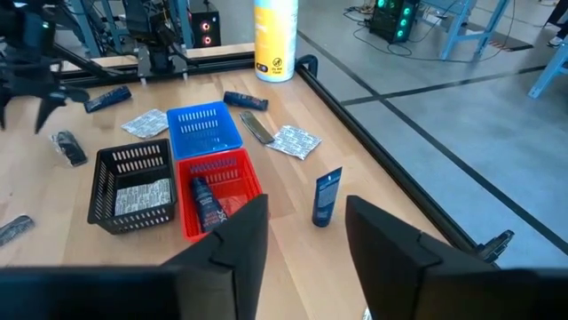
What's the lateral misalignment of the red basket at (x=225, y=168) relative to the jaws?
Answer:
Left 10.7 cm
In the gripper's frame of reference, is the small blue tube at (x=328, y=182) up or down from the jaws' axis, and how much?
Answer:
Down 10.9 cm
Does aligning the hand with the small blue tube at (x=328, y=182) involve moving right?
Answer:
Yes
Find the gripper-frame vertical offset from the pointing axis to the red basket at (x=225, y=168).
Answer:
Down 13.1 cm
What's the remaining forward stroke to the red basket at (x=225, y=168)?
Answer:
35.2 cm
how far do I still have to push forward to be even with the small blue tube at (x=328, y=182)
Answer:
25.2 cm
